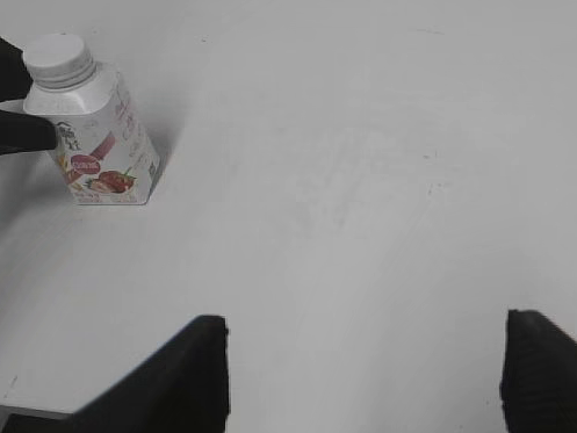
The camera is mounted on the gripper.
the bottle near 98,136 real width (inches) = 2.2
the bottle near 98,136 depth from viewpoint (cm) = 39.0
